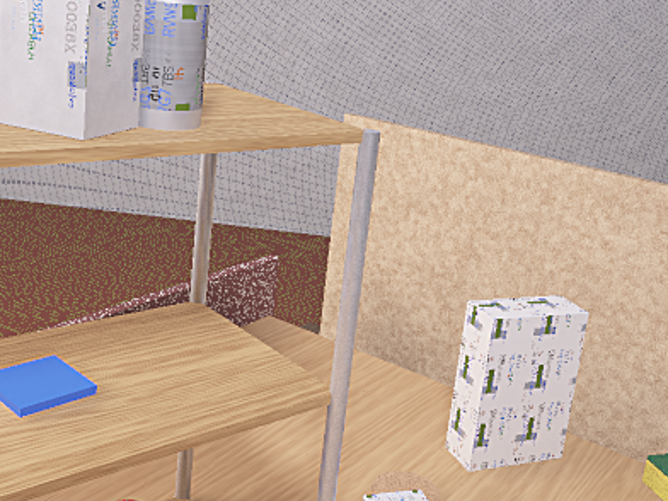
* **lens-to-spot at (101, 69) distance:** 60.9 cm.
* **lens-to-spot at (72, 491) distance:** 108.4 cm.
* **lens-to-spot at (69, 496) distance:** 107.4 cm.
* **lens-to-spot at (145, 428) distance:** 74.2 cm.
* **lens-to-spot at (147, 116) distance:** 67.1 cm.
